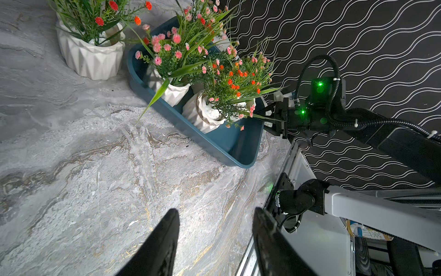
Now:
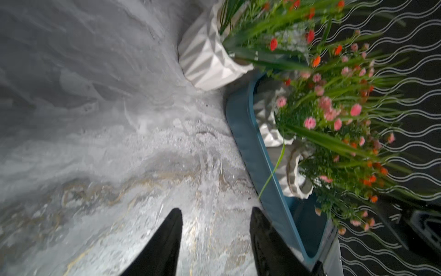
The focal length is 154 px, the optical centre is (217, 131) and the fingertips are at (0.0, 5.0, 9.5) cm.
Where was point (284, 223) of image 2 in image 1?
[218, 153]
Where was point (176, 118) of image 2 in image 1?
[84, 109]
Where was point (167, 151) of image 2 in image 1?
[87, 134]
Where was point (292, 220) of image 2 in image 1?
[219, 148]
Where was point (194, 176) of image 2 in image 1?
[121, 144]
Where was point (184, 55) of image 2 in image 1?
[66, 59]
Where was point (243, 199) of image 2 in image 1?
[181, 148]
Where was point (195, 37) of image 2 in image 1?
[60, 41]
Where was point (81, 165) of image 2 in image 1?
[9, 164]
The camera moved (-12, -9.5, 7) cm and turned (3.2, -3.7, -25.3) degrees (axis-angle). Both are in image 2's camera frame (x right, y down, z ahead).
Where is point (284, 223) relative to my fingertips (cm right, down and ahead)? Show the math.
Same point in image 1: (218, 153)
Lens distortion: small
Without the rotation = (218, 153) rotated by (-3.2, 3.7, 25.3) degrees = (216, 162)
Disparity in x = 216 - 284 = -68 px
Pixels from centre = 216 - 217 = -1 px
Depth = (focal length × move right - pixels from centre × move ahead) / disparity = (154 × (-12) - (-1) × 7) / (-68) = (-1848 - (-7)) / (-68) = -1841 / (-68) = 27.1 cm
Right of the camera ≈ 11.7 cm
Down from the camera ≈ 15.1 cm
From the fingertips = (right, down, depth) - fingertips = (11.7, 15.1, 27.1) - (0.0, 5.0, 9.5) = (11.7, 10.1, 17.6) cm
Between the fingers? no
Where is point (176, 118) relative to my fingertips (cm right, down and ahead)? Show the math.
Same point in image 1: (84, 109)
Lens distortion: small
Without the rotation = (84, 109) rotated by (-3.2, 3.7, 25.3) degrees = (121, 69)
Disparity in x = 121 - 176 = -55 px
Pixels from centre = 121 - 217 = -96 px
Depth = (focal length × move right - pixels from centre × move ahead) / disparity = (154 × (-12) - (-96) × 7) / (-55) = (-1848 - (-672)) / (-55) = -1176 / (-55) = 21.4 cm
Right of the camera = (x - centre x) × depth / focal length = (176 - 217) × 21.4 / 154 = -5.7 cm
Down from the camera = (y - centre y) × depth / focal length = (118 - 131) × 21.4 / 154 = -1.8 cm
From the fingertips = (right, down, depth) - fingertips = (-5.7, -1.8, 21.4) - (0.0, 5.0, 9.5) = (-5.7, -6.8, 11.9) cm
Between the fingers? no
